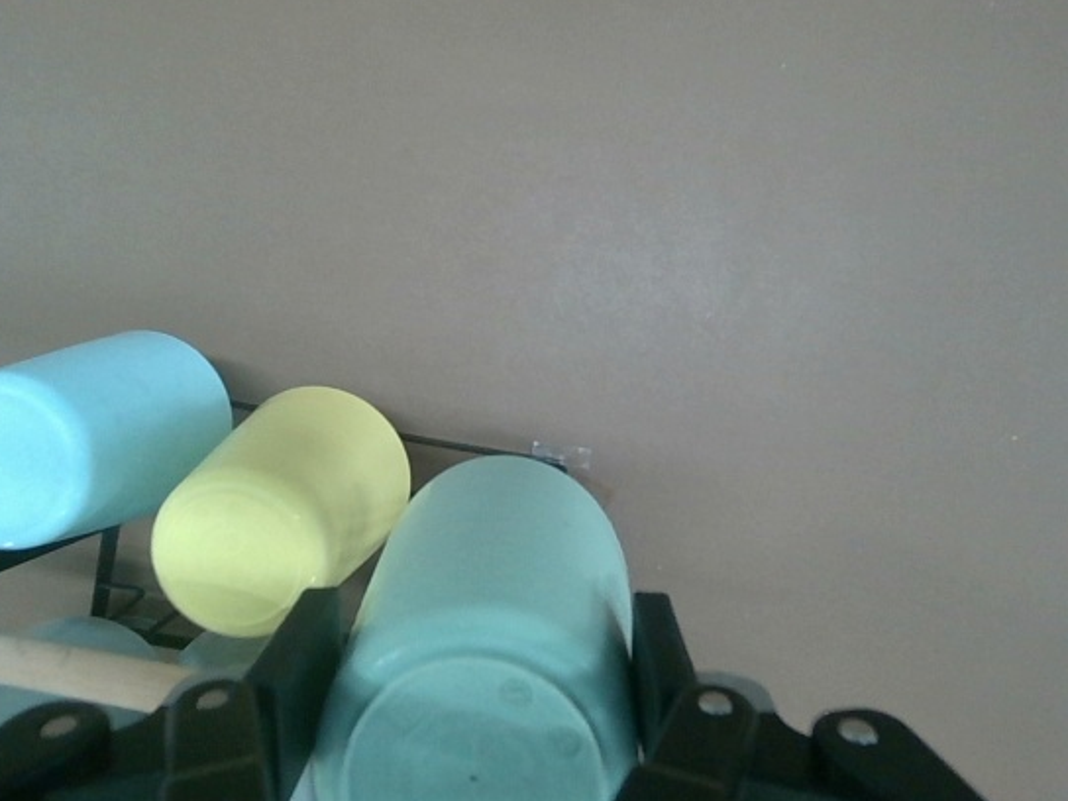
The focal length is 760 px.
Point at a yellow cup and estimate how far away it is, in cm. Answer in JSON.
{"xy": [297, 497], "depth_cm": 24.3}
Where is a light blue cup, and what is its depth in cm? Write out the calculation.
Pixel: (67, 442)
Edge pixels: (47, 353), (99, 526)
Size in pixels = √((99 − 47)² + (526 − 353)²) = 181 px
Real size ≈ 6.2 cm
Depth = focal length × real size ÷ size in pixels = 760 × 6.2 ÷ 181 = 26.0 cm
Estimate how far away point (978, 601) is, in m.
0.398
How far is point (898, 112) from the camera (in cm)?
39.4
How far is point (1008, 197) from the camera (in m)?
0.395
